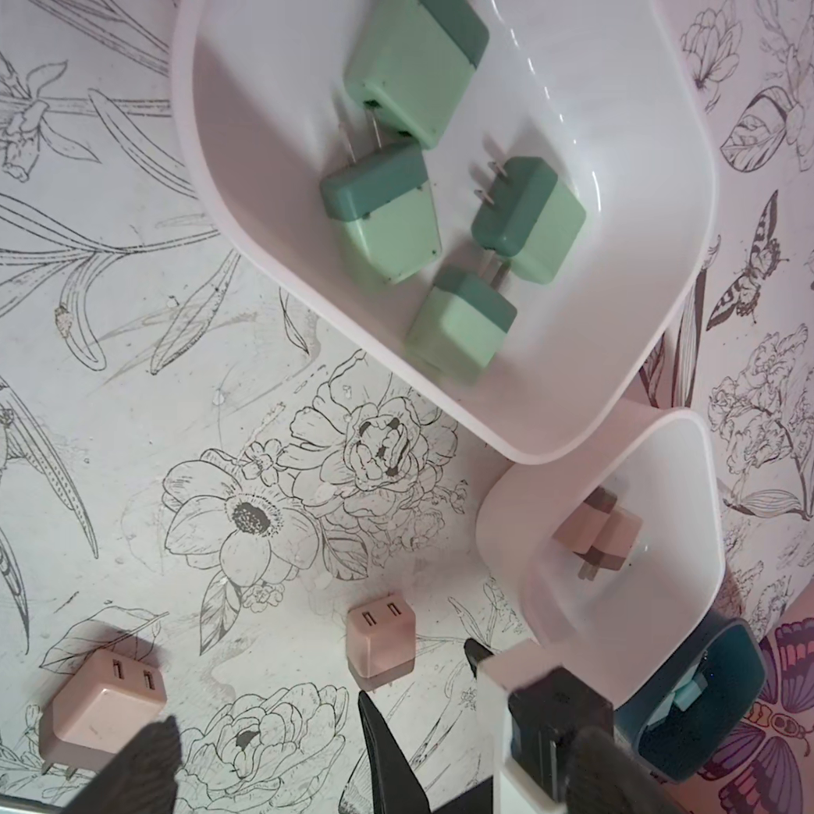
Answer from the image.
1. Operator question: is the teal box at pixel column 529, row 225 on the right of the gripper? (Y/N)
Y
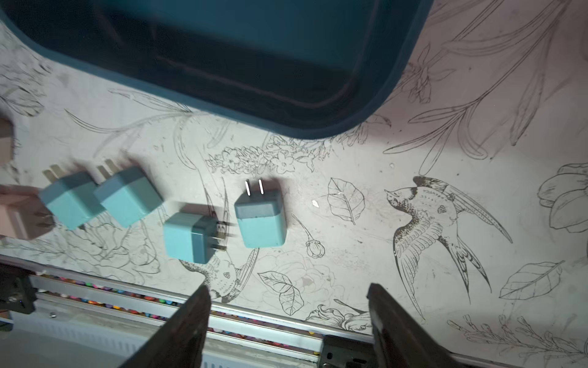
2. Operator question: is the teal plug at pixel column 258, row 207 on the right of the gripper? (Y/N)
N
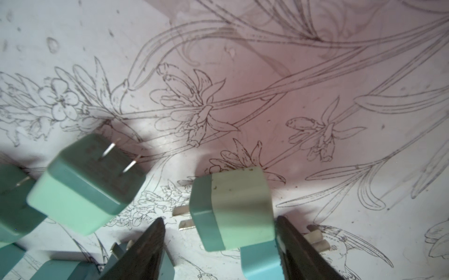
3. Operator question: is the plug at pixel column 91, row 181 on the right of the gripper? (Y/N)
N
